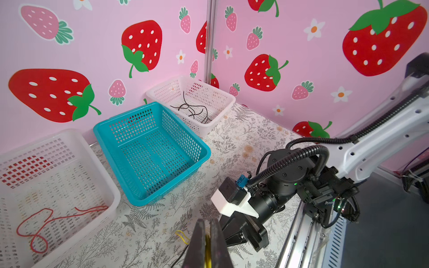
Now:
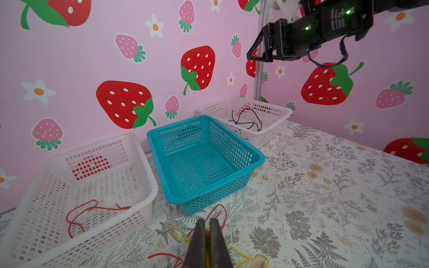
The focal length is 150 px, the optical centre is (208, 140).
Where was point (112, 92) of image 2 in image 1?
[33, 83]
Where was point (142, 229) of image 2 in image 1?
[109, 224]
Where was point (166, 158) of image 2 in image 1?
[120, 150]
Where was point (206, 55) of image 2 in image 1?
[152, 32]
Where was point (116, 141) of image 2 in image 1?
[54, 139]
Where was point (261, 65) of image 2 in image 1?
[211, 41]
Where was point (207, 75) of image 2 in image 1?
[154, 54]
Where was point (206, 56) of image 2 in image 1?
[151, 32]
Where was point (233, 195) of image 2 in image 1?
[187, 180]
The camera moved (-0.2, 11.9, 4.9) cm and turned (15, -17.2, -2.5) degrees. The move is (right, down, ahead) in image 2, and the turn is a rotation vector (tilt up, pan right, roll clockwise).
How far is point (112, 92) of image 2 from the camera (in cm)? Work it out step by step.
Same point in image 1: (33, 83)
Lens distortion: small
Without the rotation = (33, 83) rotated by (-15, 17.2, 2.5) degrees = (120, 128)
Disparity in y = 128 − 92 = 36 px
Pixels from centre = 128 − 140 = -12 px
Depth = (focal length × move down − pixels from centre × move ahead) ÷ disparity = (150 × 11.9 − (-12) × 4.9) ÷ 36 = (1785 − (-58.8)) ÷ 36 = 1843.8 ÷ 36 = 51.2 cm
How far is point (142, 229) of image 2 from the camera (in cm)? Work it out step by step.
Same point in image 1: (109, 224)
Lens distortion: small, but non-square pixels can throw off triangulation
Depth by eye ≈ 36.9 cm
